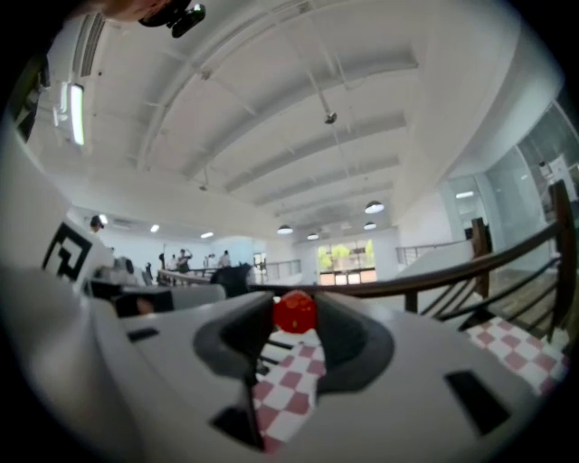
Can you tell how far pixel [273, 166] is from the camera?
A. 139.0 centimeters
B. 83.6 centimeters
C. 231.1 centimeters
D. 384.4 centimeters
D
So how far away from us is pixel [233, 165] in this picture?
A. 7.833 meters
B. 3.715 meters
B
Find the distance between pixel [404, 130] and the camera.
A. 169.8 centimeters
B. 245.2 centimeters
B
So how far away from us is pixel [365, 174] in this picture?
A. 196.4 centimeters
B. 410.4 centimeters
B
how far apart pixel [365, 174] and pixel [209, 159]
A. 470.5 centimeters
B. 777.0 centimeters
A
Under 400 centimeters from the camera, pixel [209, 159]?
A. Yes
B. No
A
